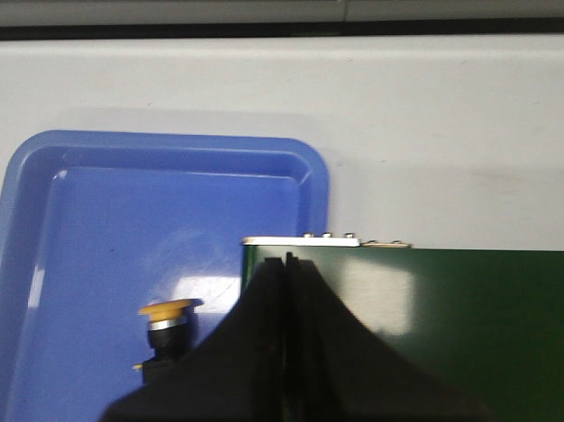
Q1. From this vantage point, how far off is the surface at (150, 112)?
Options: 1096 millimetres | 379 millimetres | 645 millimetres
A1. 379 millimetres

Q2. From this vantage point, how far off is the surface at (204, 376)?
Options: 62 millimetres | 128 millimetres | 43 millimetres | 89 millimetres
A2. 62 millimetres

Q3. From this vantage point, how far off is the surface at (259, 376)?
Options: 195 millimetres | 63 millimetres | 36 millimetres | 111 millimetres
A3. 63 millimetres

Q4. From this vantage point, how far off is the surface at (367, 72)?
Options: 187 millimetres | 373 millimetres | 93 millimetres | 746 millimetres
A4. 373 millimetres

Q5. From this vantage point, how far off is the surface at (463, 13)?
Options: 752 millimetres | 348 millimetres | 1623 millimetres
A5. 348 millimetres

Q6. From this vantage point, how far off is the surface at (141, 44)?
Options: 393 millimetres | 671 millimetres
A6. 393 millimetres

